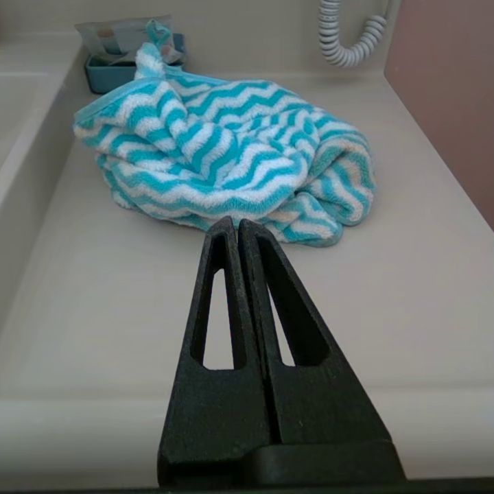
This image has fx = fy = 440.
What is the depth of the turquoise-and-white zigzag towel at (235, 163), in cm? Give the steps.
Actual size ≈ 21.7 cm
Edges: (102, 96), (356, 224)
Size in the image = √((356 - 102)² + (224 - 96)²) = 284 px
Distance from the camera = focal length × actual size / size in the image = 440 × 21.7 / 284 = 33.6 cm
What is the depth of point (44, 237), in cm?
36.8
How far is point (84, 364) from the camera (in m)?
0.290
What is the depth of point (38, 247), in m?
0.361
